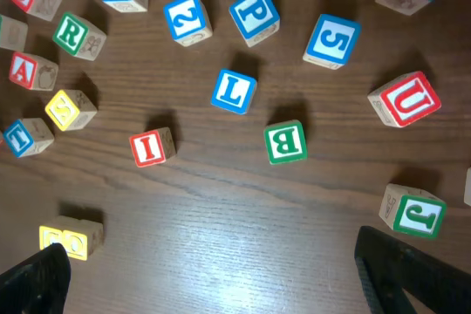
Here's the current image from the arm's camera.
A box must be placed so both the green-lettered cube at [285, 139] and the white blue-L cube at [186, 16] are to its right in the image. Which one should it sit just beside, the white blue-L cube at [186, 16] or the green-lettered cube at [285, 139]? Answer: The white blue-L cube.
If the green-lettered cube at [285, 139] and the white blue-L cube at [186, 16] swapped places, on which side of the white blue-L cube at [186, 16] would the green-lettered cube at [285, 139] then be in the image, right or left? Answer: Left.
With image rows numbered from the top starting at zero, is the row number of the white blue-L cube at [186, 16] smaller than that of the green-lettered cube at [285, 139]? Answer: Yes.
